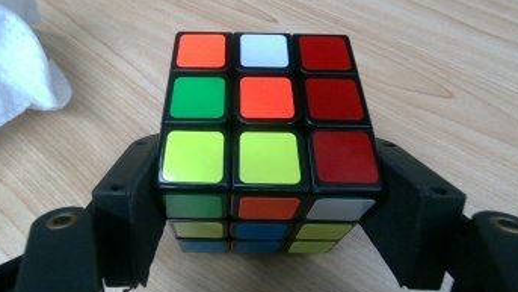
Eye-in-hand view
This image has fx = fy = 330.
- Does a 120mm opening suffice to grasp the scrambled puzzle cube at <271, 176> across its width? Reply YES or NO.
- YES.
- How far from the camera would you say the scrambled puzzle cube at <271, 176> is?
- Roughly 6.9cm from the viewpoint.
